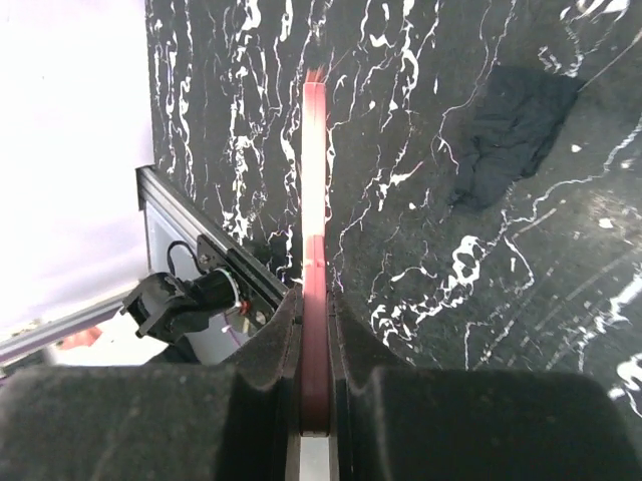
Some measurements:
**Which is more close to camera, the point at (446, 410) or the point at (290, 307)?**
The point at (446, 410)

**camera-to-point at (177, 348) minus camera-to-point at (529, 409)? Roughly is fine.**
About 74 cm

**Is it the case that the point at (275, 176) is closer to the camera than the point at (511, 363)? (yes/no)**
No

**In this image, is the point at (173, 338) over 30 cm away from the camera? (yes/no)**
Yes

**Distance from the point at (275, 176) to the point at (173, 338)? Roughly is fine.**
About 25 cm

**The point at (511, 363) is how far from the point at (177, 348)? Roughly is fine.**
About 65 cm

